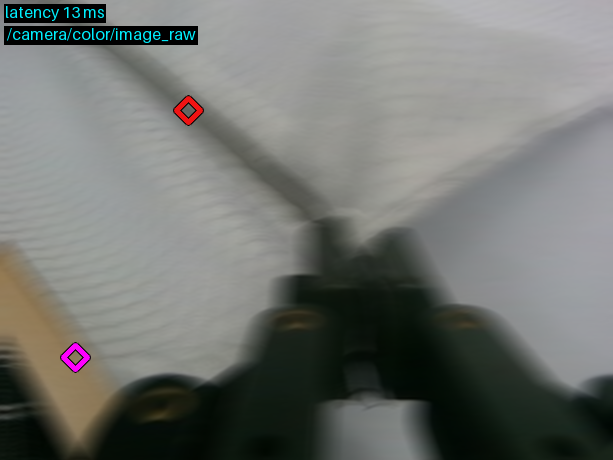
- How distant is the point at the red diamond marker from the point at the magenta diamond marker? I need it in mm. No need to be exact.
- 105 millimeters
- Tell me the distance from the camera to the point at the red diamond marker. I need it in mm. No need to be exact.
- 170 millimeters
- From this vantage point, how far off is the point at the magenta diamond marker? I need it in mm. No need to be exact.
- 159 millimeters
